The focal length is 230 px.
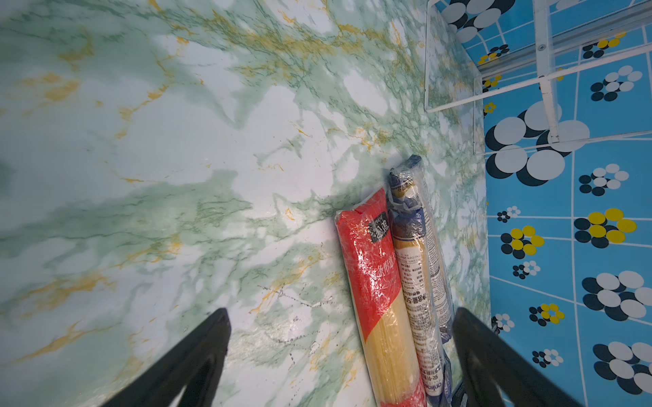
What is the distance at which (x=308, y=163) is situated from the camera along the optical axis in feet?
0.715

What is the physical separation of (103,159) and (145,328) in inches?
3.58

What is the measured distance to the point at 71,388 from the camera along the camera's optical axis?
0.111 metres

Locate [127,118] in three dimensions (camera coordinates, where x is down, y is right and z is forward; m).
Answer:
(-0.037, -0.120, 0.129)

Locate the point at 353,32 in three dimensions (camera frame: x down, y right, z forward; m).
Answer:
(-0.173, 0.015, 0.271)

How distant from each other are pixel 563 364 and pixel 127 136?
94.0 cm

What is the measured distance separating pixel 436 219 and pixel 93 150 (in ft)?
1.409

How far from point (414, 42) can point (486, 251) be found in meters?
0.549

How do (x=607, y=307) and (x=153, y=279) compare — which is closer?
(x=153, y=279)

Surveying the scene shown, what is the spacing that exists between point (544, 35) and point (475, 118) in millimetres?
339

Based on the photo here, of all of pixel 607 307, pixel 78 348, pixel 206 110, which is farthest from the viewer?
pixel 607 307

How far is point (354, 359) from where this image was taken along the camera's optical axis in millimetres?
251

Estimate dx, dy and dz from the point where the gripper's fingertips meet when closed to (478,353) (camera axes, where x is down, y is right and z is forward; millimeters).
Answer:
(1, 47, -18)

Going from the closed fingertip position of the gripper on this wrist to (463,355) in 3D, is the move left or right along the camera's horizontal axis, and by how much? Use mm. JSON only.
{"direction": "right", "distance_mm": 47}

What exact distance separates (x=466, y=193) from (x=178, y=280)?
0.564 m

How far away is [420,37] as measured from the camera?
0.398 m

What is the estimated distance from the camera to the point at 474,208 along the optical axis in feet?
1.897

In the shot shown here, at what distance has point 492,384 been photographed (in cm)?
7.7

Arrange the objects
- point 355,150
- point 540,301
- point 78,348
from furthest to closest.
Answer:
point 540,301 > point 355,150 > point 78,348

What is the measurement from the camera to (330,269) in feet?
0.763

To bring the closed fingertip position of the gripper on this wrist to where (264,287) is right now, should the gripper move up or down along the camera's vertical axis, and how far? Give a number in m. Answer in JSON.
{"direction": "down", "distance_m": 0.022}

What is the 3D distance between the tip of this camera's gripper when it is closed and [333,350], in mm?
171

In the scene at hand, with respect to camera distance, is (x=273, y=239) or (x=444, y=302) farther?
(x=444, y=302)

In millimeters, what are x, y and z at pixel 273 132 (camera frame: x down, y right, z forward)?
(-45, -56, 192)

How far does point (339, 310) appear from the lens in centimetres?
23.9

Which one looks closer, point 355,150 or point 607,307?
point 355,150

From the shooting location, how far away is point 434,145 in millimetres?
422
